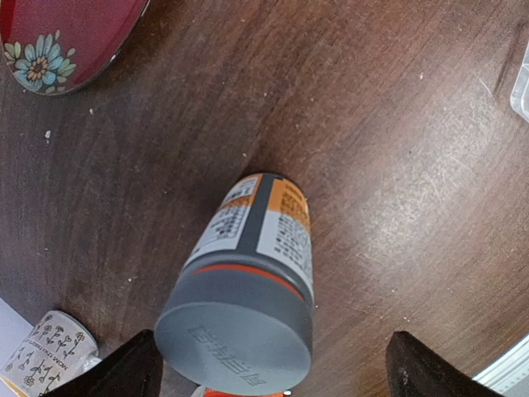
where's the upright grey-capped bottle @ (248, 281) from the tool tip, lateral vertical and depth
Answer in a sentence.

For the jaws to reach the upright grey-capped bottle @ (248, 281), they need to travel 0.8 centimetres to the left, 3.7 centimetres up and 0.3 centimetres back.

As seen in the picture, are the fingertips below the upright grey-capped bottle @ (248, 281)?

Yes.

